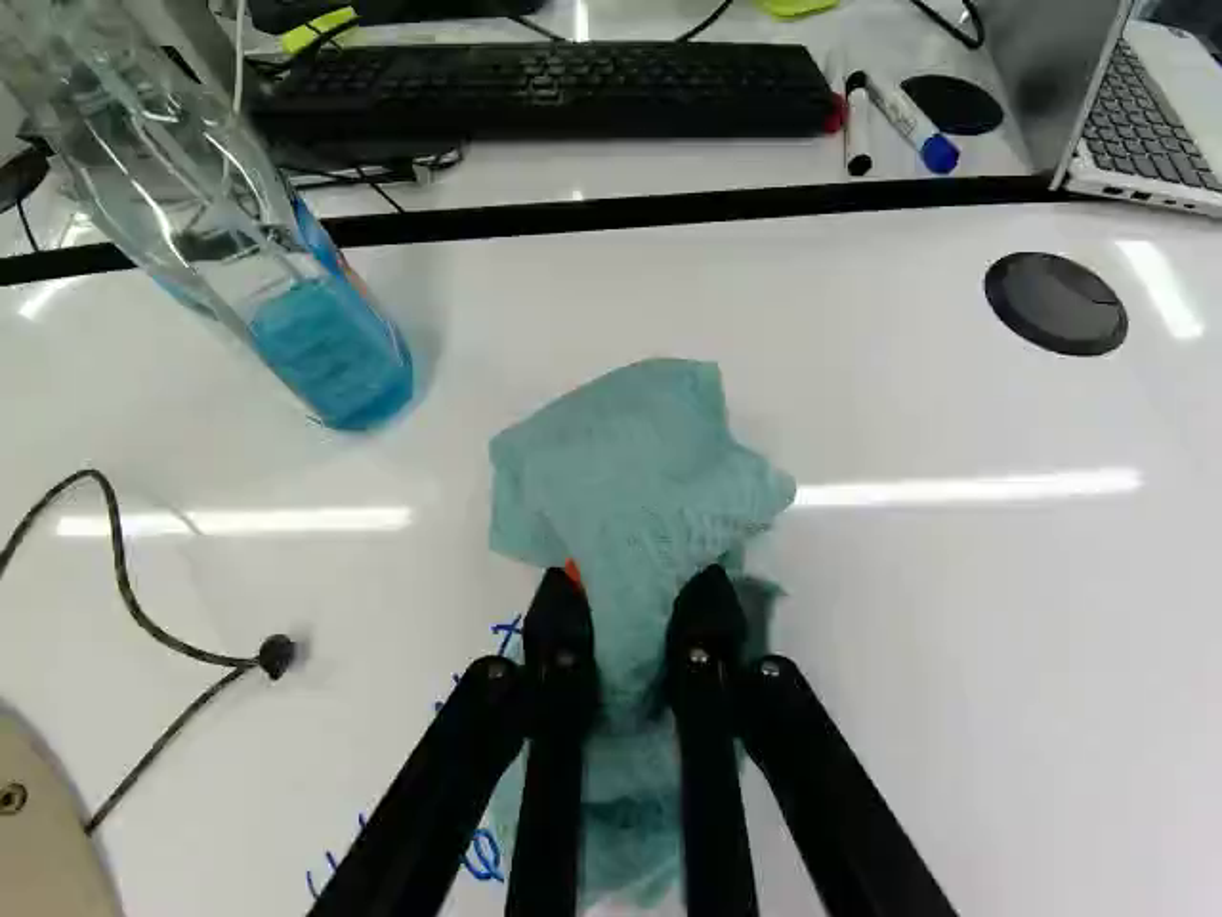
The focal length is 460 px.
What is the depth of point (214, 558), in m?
0.231
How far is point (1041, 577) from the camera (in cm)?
22.2
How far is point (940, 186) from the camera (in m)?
0.340
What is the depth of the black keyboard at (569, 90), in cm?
35.4
